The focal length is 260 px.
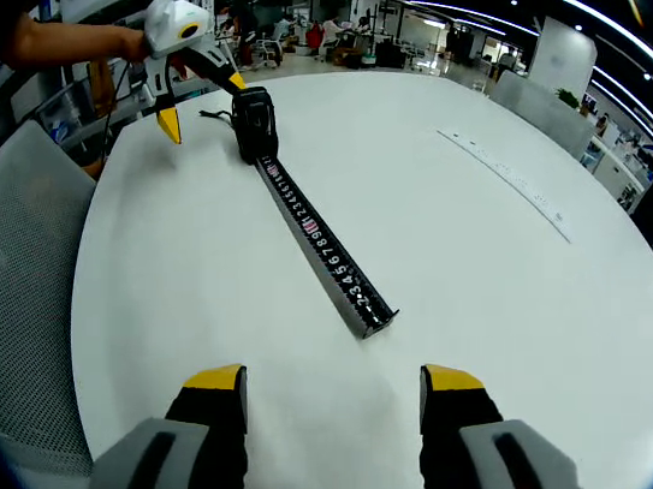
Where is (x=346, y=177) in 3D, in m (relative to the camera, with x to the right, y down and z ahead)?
(0.023, -0.077, 0.282)

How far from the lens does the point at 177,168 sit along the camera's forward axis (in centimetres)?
29.5

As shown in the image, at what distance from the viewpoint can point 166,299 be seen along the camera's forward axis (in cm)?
17.4

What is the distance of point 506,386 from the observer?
0.442 ft

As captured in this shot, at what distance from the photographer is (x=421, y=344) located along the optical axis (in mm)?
162

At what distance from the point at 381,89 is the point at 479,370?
0.636 metres

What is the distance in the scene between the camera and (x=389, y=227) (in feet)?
0.764

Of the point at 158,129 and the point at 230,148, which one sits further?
the point at 158,129

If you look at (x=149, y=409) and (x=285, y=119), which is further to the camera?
(x=285, y=119)

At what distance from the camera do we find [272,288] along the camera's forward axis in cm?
18.7

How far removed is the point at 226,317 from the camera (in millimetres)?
169

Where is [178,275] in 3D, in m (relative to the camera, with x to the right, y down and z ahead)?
(-0.126, 0.026, 0.189)

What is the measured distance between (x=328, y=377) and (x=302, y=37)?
5.934 meters

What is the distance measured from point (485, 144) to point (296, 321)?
466mm

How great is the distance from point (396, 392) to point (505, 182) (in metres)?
0.352

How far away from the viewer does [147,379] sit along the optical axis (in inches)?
5.13

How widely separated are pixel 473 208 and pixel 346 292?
19.7 centimetres

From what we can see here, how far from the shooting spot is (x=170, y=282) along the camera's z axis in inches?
7.24

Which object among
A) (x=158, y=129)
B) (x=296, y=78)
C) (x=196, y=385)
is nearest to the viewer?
(x=196, y=385)

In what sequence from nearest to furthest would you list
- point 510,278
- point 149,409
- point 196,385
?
point 196,385 → point 149,409 → point 510,278

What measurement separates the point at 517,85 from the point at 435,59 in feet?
16.262

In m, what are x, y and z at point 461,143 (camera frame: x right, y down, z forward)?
(0.234, -0.179, 0.375)
